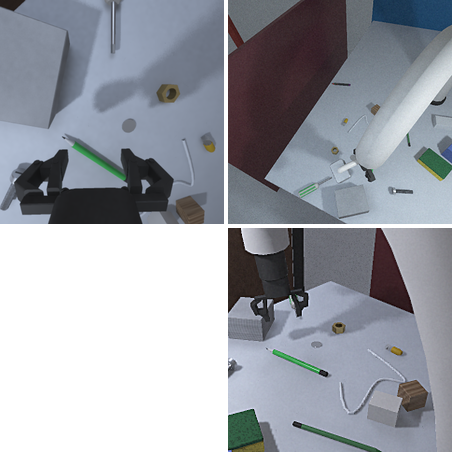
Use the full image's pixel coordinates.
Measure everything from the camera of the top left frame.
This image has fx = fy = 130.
[request] Q: in the tool frame, how should the end effector translate to align with the cube at [190, 211]?
a. left 18.3 cm, then up 17.6 cm b. right 18.3 cm, then down 17.6 cm c. left 18.3 cm, then down 17.6 cm d. right 18.3 cm, then up 17.6 cm
[reply] b
[request] Check the wrist cam and decide if the hand goes up or down to aim at the pen at [96, 159].
a. up b. down
[reply] b
[request] Closer to the jaws, the bolt at [11, 189] or is it the box at [11, 65]?
a. the box b. the bolt
[reply] a
[request] Whether the coin at [128, 125] is to the gripper's right.
a. Yes b. No
[reply] a
[request] Is the plug at [208, 144] sitting left or right of the fingertips?
a. right b. left
[reply] a
